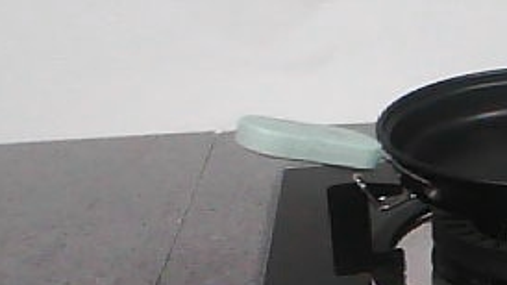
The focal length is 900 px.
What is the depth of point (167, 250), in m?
0.55
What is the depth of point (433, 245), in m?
0.48
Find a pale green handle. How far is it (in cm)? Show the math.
Location: (289, 139)
Opposite edges: (235, 132), (382, 153)
Apparent span = √((382 − 235)² + (153 − 132)²) = 148 px
Physical span ≈ 6.3 cm
Depth = focal length × physical span / apparent span = 900 × 6.3 / 148 = 38.3 cm
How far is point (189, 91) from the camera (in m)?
0.72
